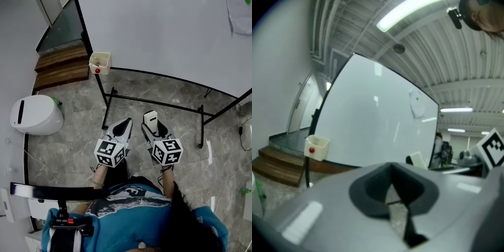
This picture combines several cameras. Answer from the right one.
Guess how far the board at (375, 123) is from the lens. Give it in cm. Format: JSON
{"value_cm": 55.3}
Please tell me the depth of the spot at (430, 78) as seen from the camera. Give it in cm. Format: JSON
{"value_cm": 152.5}
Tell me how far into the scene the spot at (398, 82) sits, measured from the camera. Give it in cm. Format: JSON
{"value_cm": 62.7}
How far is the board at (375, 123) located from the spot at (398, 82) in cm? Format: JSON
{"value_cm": 45.4}
